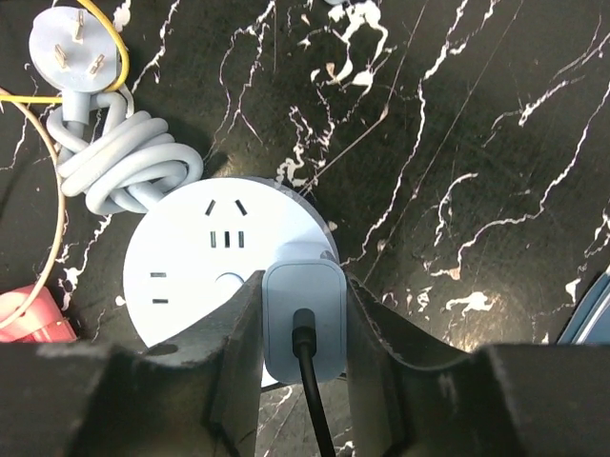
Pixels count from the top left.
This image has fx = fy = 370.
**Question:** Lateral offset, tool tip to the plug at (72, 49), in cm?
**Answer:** 10.4 centimeters left or so.

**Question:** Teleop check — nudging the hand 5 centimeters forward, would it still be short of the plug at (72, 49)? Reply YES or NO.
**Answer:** YES

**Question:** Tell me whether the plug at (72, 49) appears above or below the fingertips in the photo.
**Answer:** The plug at (72, 49) appears above the fingertips in the photo.

